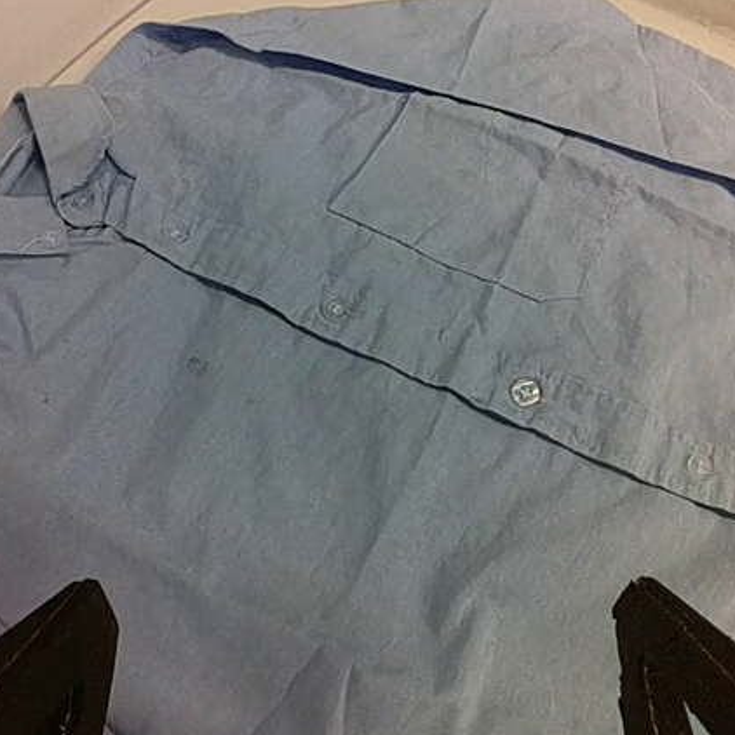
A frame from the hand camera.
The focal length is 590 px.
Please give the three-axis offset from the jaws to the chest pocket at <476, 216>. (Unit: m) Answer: Right: 0.055 m / up: 0.013 m / forward: 0.216 m.
